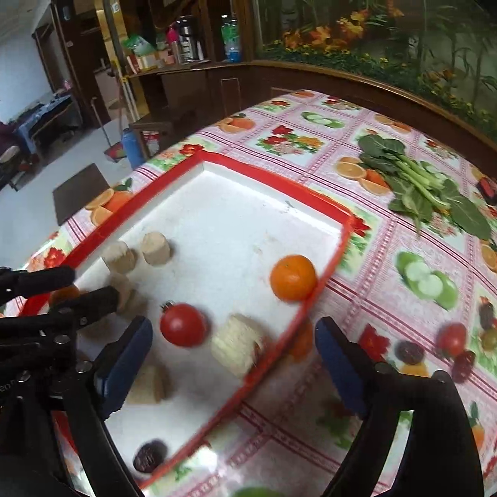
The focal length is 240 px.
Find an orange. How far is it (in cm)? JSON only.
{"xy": [293, 277], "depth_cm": 15.9}
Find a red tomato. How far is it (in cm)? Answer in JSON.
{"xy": [183, 324], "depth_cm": 15.0}
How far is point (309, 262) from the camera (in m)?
0.17
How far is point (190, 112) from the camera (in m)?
1.21
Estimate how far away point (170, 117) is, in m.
1.19
